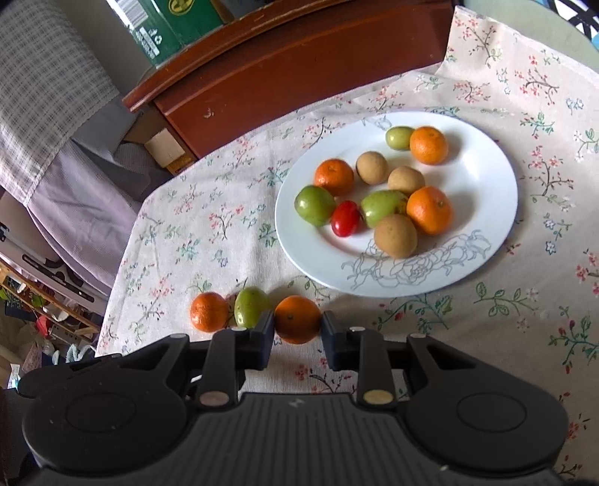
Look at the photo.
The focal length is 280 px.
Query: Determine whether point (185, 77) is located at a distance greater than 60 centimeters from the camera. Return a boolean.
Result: false
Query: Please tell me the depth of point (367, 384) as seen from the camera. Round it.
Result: It's about 6 centimeters away.
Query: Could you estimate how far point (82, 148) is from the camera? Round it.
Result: Looks like 41 centimeters.
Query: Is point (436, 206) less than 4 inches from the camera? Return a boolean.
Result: false
